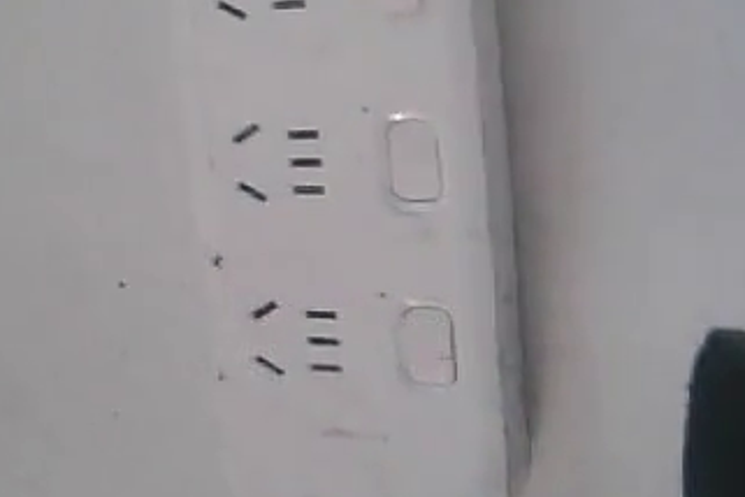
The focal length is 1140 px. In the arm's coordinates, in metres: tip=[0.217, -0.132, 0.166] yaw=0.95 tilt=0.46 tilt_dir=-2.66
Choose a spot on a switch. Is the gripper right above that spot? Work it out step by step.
Switch: at (428, 333)
Where the gripper would land: (586, 152)
Error right in the picture ≈ -0.027 m
Error up in the picture ≈ -0.036 m
Picture right, in the arm's axes = (cos(yaw), sin(yaw)) = (cos(0.95), sin(0.95)) = (0.582, 0.813)
Picture up, in the arm's axes = (-sin(yaw), cos(yaw)) = (-0.813, 0.582)
Move = error right * picture right + error up * picture up = -0.027 * (0.582, 0.813) + (-0.036) * (-0.813, 0.582) = (0.014, -0.043) m
Target = tip + move = (0.217, -0.132) + (0.014, -0.043) = (0.231, -0.175) m
Distance to move = sqrt(0.014^2 + (-0.043)^2) = 0.045 m
Lined up (within 0.02 m)? 0.045 >= 0.02, so no
